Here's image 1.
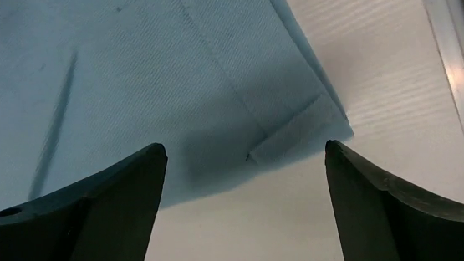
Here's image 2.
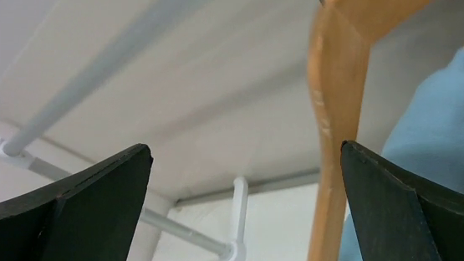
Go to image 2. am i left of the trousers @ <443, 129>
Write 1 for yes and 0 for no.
1
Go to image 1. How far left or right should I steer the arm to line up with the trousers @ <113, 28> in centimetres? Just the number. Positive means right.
-8.5
